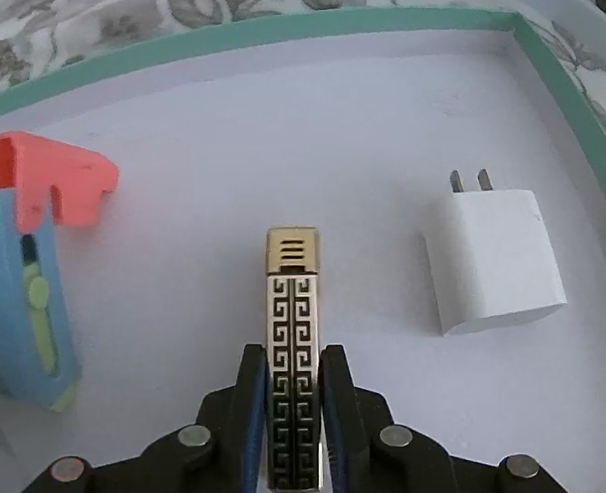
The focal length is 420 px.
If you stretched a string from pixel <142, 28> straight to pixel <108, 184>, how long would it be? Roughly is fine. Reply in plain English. It comes to 118 millimeters.
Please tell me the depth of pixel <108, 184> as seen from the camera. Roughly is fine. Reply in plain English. Close to 152 millimeters.
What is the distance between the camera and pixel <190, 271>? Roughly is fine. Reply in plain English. Pixel <190, 271> sits about 147 millimeters away.
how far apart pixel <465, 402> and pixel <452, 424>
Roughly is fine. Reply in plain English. About 9 millimeters, straight-line.
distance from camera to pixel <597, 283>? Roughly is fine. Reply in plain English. Maybe 141 millimeters.
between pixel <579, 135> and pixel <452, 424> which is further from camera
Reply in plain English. pixel <579, 135>
